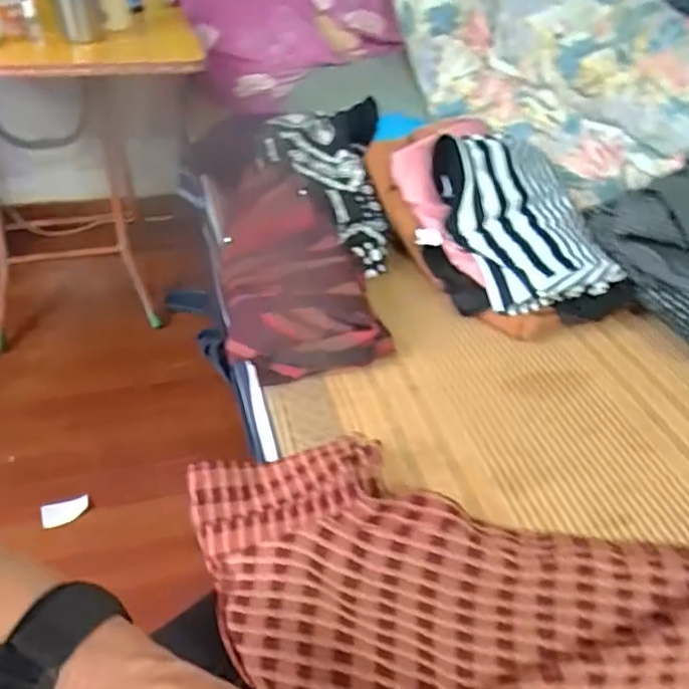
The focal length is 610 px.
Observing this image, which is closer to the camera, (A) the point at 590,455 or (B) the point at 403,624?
(B) the point at 403,624

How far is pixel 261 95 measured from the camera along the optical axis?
44.37 inches

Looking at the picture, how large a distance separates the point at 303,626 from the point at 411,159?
21.63 inches

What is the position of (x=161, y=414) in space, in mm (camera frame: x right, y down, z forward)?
(-332, 127, 1112)

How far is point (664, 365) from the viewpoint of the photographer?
0.64 metres

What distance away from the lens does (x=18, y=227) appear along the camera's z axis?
1414 mm

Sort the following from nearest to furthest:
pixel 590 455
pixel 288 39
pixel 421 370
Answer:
1. pixel 590 455
2. pixel 421 370
3. pixel 288 39

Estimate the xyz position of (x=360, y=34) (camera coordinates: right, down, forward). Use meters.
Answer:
(0.028, -0.550, 1.088)

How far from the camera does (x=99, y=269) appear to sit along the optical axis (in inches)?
55.27

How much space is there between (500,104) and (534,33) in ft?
0.39

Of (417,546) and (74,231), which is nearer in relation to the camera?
(417,546)

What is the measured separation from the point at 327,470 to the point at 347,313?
0.18 m

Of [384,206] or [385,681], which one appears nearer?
[385,681]

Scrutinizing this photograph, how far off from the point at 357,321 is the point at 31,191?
1.16 meters

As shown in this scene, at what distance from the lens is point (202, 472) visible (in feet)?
1.57

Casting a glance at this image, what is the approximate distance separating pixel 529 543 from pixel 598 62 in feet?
2.52

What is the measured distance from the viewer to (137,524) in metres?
0.96

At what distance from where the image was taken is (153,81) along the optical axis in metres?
1.16

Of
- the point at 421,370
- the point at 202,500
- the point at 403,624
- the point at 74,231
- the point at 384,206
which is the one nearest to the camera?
the point at 403,624

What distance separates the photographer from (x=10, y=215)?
143.1cm

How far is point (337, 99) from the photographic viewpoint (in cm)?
110.4

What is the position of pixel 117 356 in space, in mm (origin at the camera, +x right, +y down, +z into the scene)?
(-466, 24, 1256)
